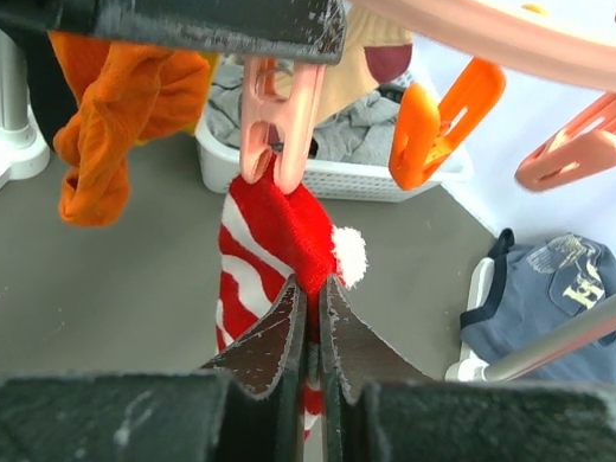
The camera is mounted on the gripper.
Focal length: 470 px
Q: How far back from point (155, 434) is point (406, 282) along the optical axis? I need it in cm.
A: about 52.9cm
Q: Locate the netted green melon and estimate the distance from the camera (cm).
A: no netted green melon in this image
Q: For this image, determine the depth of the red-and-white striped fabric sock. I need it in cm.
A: about 14.9cm
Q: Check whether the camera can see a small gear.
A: no
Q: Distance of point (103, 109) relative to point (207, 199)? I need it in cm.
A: about 30.9cm
